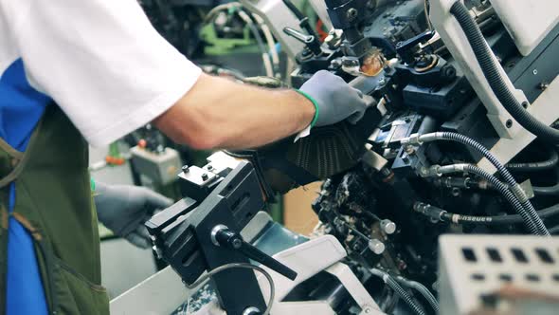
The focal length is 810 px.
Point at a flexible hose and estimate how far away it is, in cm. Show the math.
Location: (494, 180)
Opposite edges: (436, 132), (549, 232)
Apparent span = √((549 - 436)² + (232 - 132)²) = 151 px
Actual span ≈ 19.4 cm
Distance from the camera = focal length × actual span / apparent span = 810 × 19.4 / 151 = 104.1 cm
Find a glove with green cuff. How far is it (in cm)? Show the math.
Location: (128, 210)
Opposite edges: (94, 194), (148, 219)
Apparent span = √((148 - 94)² + (219 - 194)²) = 60 px
Actual span ≈ 11.3 cm
Distance from the camera = focal length × actual span / apparent span = 810 × 11.3 / 60 = 152.6 cm
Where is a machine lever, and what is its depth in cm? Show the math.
Location: (248, 250)
Opposite edges: (212, 231), (296, 277)
Apparent span = √((296 - 212)² + (277 - 231)²) = 96 px
Actual span ≈ 12.0 cm
Distance from the camera = focal length × actual span / apparent span = 810 × 12.0 / 96 = 101.2 cm
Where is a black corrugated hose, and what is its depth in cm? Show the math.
Location: (513, 201)
Opposite edges: (467, 165), (549, 234)
Apparent span = √((549 - 467)² + (234 - 165)²) = 107 px
Actual span ≈ 13.8 cm
Distance from the camera = focal length × actual span / apparent span = 810 × 13.8 / 107 = 104.5 cm
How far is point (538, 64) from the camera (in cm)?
113.5
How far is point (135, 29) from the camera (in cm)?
91.7
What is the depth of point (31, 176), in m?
0.99
